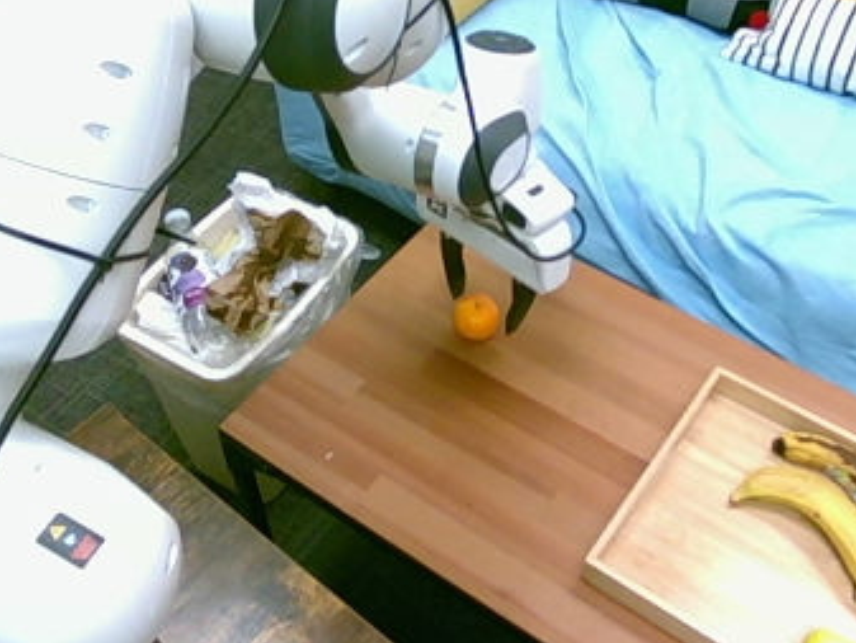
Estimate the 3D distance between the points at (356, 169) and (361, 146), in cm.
3.1
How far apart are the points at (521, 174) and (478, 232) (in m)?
0.156
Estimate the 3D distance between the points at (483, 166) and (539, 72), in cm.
12.9
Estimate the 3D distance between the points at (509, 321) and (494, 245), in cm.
10.5
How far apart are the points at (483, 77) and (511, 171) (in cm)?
9.0
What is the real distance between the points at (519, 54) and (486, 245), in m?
0.236
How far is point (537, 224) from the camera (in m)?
1.013
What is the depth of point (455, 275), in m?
1.193
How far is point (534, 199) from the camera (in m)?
1.026
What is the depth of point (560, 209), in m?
1.029
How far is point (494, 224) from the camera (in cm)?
108.4
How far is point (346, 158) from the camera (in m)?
0.954
